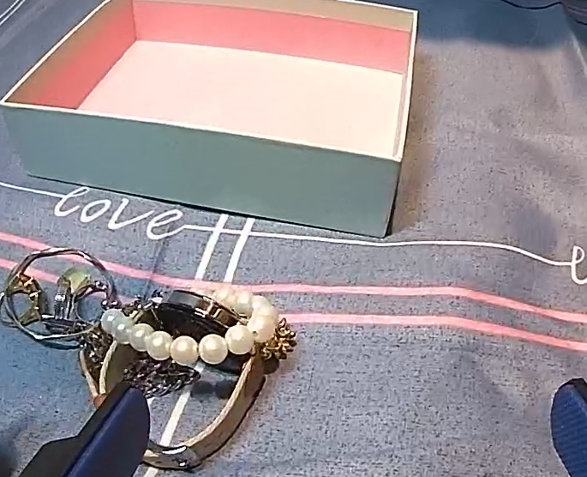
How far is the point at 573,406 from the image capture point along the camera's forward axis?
0.314ft

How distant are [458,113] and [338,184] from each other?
12.2cm

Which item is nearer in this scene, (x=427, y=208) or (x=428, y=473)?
(x=428, y=473)

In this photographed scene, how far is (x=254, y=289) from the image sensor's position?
8.96 inches

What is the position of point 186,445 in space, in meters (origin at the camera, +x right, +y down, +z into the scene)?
(-0.037, 0.069, 0.167)

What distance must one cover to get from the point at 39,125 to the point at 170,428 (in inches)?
6.30

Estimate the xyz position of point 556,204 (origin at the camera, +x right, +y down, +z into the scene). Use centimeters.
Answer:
(14.0, -1.8, 25.7)

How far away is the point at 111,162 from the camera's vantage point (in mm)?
248

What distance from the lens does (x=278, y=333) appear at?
20.4 centimetres

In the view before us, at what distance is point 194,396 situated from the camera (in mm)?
192

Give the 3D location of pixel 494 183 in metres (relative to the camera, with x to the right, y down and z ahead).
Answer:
(0.105, -0.029, 0.264)

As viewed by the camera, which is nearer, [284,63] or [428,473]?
[428,473]

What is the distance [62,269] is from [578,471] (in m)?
0.219

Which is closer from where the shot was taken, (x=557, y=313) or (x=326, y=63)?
(x=557, y=313)

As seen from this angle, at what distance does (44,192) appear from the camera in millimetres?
257

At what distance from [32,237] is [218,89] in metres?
0.149

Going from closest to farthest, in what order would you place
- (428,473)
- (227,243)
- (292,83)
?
(428,473) < (227,243) < (292,83)

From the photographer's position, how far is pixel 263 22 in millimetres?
333

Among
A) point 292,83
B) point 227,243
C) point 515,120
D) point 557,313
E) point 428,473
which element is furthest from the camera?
point 292,83

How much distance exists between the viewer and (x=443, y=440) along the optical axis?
17.4 cm

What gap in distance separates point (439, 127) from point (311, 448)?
19.9 cm

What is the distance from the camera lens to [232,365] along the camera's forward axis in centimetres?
19.5

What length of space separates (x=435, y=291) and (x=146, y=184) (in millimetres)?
146
